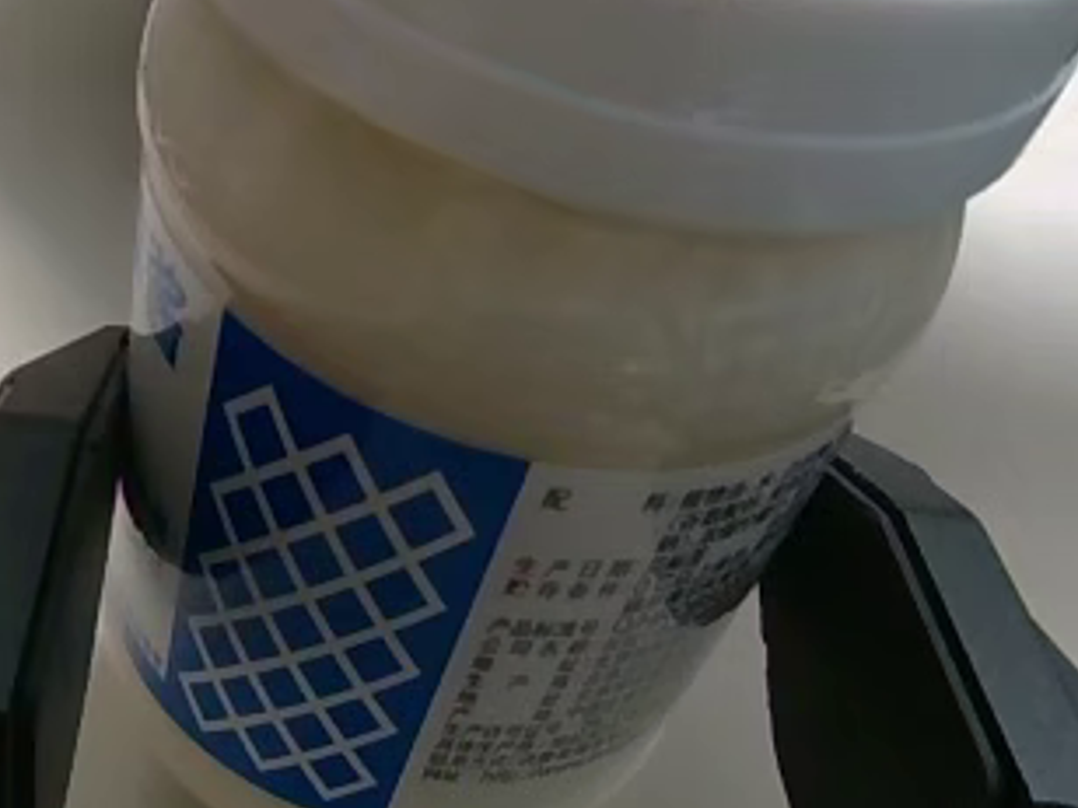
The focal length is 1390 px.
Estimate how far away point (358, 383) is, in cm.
7.8
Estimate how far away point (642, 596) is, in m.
0.087
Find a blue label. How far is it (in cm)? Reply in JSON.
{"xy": [344, 529], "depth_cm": 8.6}
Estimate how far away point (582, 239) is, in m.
0.068
